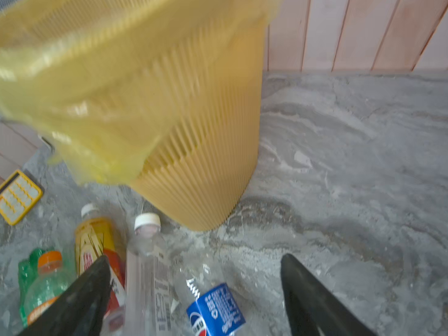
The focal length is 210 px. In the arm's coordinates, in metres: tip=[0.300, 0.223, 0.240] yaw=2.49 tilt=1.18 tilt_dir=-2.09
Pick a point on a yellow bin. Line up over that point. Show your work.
Yellow bin: pixel (120, 59)
Where the gripper would land: (245, 306)
Error right in the image ≈ -0.013 m
Error up in the image ≈ 0.064 m
Image right, in the arm's axes = (cos(yaw), sin(yaw)) = (cos(2.49), sin(2.49)) = (-0.795, 0.606)
Image up, in the arm's axes = (-sin(yaw), cos(yaw)) = (-0.606, -0.795)
Move = error right · image right + error up · image up = -0.013 · (-0.795, 0.606) + 0.064 · (-0.606, -0.795) = (-0.028, -0.059) m
Target = tip + move = (0.300, 0.223) + (-0.028, -0.059) = (0.272, 0.164) m
Distance to move = √((-0.028)² + (-0.059)²) = 0.065 m
Lined up before moving (within 0.02 m)? 0.065 ≥ 0.02, so no
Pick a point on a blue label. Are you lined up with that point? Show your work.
Blue label: pixel (215, 316)
Where the gripper would land: (245, 306)
Error right in the image ≈ -0.026 m
Error up in the image ≈ -0.010 m
Image right, in the arm's axes = (cos(yaw), sin(yaw)) = (cos(2.49), sin(2.49)) = (-0.795, 0.606)
Image up, in the arm's axes = (-sin(yaw), cos(yaw)) = (-0.606, -0.795)
Move = error right · image right + error up · image up = -0.026 · (-0.795, 0.606) + (-0.010) · (-0.606, -0.795) = (0.027, -0.008) m
Target = tip + move = (0.300, 0.223) + (0.027, -0.008) = (0.327, 0.215) m
Distance to move = √(0.027² + (-0.008)²) = 0.028 m
Lined up (within 0.02 m)? 0.028 ≥ 0.02, so no
